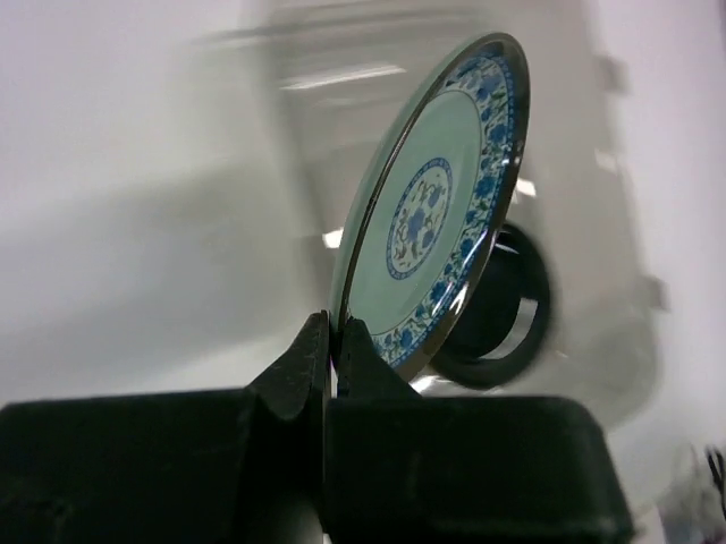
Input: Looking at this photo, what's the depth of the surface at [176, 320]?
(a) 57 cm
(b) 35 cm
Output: (b)
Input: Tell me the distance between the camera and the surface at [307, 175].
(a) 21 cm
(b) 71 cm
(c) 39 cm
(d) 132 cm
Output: (c)
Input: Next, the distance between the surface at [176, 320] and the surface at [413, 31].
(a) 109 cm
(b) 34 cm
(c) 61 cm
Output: (b)
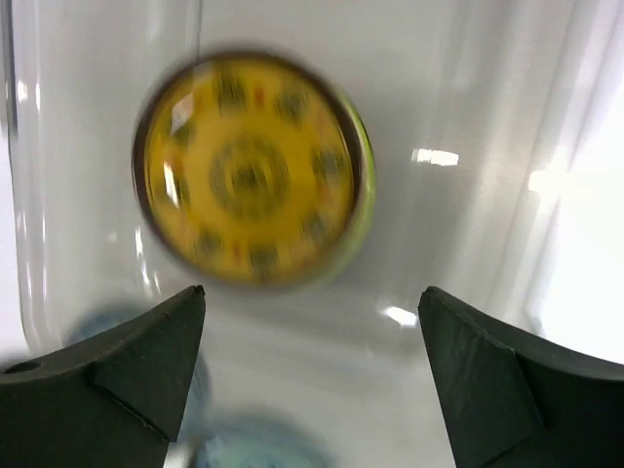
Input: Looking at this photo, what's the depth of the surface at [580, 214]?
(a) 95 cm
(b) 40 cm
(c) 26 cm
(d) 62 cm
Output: (c)
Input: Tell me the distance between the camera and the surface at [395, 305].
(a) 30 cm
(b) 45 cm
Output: (a)
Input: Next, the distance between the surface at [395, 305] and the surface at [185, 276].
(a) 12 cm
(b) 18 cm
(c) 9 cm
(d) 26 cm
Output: (b)
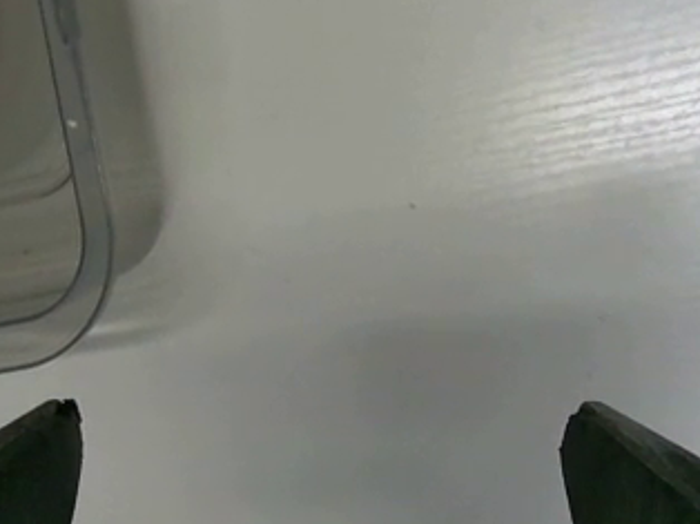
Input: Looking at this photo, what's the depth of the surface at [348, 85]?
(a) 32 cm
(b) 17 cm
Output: (a)
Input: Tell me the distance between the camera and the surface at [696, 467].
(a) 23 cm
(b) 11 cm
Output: (b)
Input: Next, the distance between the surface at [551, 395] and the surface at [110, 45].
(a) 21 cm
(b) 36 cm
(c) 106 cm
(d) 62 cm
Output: (a)
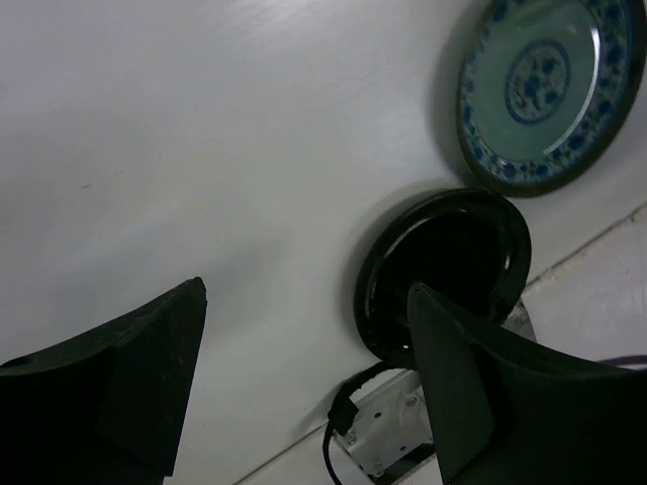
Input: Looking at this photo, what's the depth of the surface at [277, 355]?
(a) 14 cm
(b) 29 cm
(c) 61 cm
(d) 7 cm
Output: (b)
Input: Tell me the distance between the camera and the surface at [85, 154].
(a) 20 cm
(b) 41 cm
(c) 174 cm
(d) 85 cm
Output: (a)
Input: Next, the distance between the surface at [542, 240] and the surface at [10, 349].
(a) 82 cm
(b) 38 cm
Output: (b)
